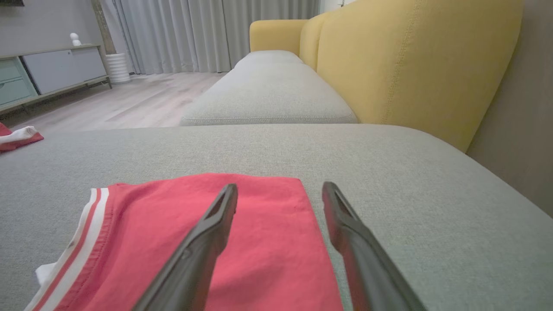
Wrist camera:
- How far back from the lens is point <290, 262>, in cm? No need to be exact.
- around 15 cm
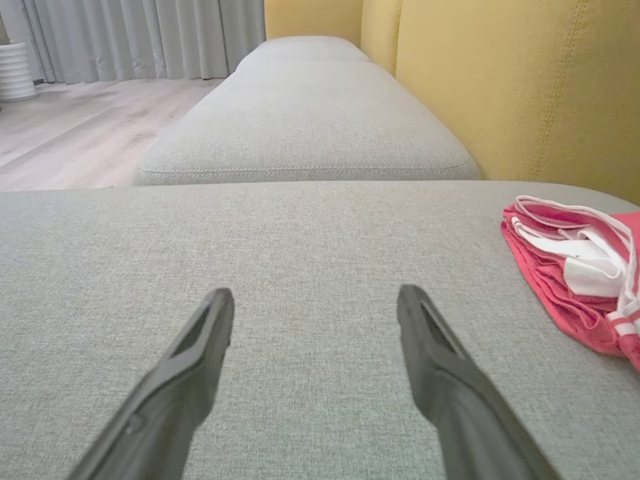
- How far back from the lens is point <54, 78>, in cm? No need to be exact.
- around 351 cm
